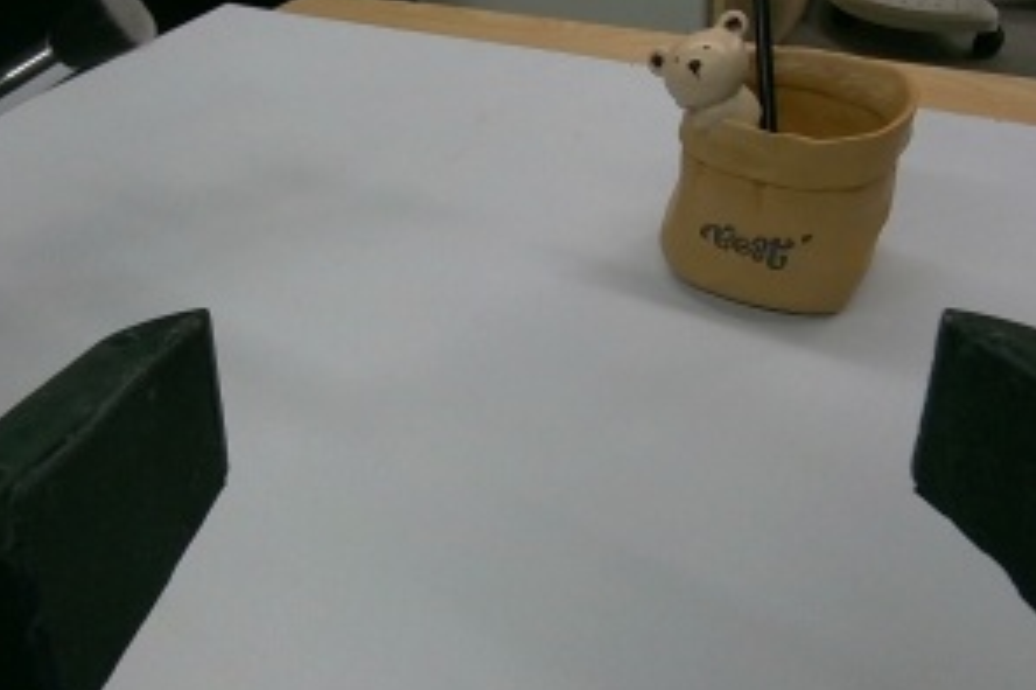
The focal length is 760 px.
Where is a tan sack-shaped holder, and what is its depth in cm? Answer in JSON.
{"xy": [782, 201], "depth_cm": 25.6}
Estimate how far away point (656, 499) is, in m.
0.234
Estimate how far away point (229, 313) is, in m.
0.336
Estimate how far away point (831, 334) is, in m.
0.278
